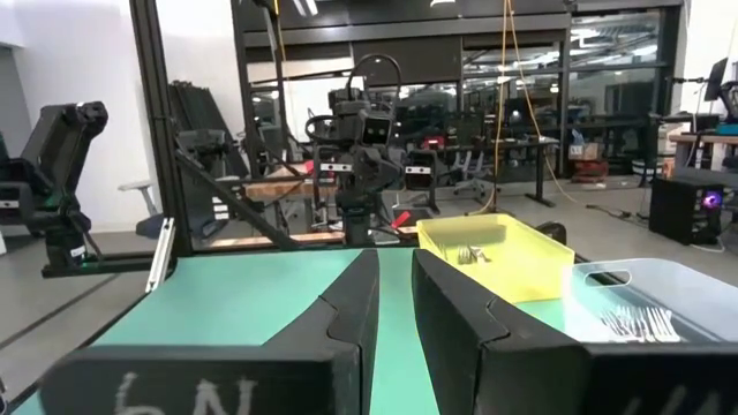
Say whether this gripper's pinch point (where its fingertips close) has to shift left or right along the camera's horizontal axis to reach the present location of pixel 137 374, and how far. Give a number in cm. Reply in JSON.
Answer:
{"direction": "left", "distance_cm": 3.2}

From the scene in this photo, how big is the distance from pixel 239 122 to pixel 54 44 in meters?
1.89

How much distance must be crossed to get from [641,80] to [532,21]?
1.62 metres

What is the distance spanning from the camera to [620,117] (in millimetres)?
4764

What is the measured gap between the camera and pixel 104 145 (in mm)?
3707

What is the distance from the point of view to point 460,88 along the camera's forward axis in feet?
15.11

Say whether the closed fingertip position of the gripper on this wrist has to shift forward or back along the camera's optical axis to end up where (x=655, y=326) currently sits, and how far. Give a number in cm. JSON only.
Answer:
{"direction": "forward", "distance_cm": 31.2}

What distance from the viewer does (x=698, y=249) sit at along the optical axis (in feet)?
9.42

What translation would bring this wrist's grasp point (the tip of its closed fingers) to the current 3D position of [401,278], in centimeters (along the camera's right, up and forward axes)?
(4.7, -10.3, 51.9)

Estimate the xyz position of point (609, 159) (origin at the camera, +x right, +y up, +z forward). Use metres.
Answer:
(3.213, 0.609, 4.945)

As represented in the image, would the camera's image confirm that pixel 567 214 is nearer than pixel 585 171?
Yes

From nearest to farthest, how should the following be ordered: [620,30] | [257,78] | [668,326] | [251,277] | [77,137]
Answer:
1. [668,326]
2. [251,277]
3. [77,137]
4. [257,78]
5. [620,30]

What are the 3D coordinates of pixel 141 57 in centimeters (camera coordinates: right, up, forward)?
(-40.8, 26.7, 67.0)

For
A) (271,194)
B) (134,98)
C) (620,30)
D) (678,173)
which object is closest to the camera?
(271,194)

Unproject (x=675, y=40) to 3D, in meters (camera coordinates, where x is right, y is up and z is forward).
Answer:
(3.772, 2.017, 4.553)

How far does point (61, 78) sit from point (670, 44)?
6.82 m

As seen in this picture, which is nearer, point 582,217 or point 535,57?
point 582,217

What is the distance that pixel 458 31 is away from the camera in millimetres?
4561

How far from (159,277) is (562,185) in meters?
5.33

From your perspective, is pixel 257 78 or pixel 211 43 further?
pixel 257 78

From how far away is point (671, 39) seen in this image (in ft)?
14.94

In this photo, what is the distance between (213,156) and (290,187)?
100.3cm

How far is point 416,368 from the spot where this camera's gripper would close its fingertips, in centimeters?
33.0

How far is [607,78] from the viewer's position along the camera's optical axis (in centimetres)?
470.8

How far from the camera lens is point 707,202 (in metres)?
2.90

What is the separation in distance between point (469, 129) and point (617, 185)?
225.8cm

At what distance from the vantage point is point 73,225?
752mm
